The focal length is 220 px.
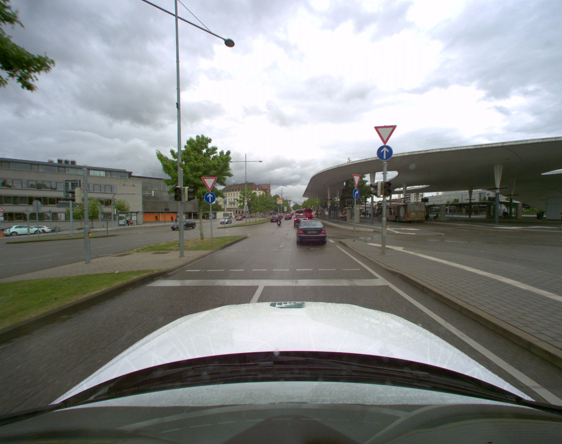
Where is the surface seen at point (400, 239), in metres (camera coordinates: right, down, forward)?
(7.15, 1.05, 12.71)

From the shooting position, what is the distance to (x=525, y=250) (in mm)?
8539

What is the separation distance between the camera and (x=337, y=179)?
3718 centimetres

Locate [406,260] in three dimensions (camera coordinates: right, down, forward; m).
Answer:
(3.98, 1.20, 6.75)

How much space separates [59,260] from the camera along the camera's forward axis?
30.8 feet

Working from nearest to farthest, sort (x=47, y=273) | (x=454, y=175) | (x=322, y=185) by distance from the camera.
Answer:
(x=47, y=273) < (x=454, y=175) < (x=322, y=185)

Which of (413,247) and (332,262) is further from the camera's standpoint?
(413,247)

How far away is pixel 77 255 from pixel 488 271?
51.6 ft

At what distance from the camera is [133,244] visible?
14.7 m

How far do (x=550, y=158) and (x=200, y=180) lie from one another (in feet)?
113

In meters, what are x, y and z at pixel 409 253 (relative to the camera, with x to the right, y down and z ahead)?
(4.69, 1.15, 7.76)

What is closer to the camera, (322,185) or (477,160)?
(477,160)

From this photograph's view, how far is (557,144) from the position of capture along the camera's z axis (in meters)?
18.4

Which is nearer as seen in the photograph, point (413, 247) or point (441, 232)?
point (413, 247)

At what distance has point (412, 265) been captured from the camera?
5.97 metres

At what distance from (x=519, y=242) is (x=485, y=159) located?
17.3 m

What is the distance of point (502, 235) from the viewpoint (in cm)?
1363

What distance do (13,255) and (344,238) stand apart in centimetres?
1736

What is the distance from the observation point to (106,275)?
593 centimetres

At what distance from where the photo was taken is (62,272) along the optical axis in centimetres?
691

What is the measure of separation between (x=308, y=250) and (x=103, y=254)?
9.93m

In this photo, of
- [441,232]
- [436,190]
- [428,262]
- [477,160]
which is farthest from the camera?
[436,190]

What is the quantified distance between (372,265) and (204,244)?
29.8ft
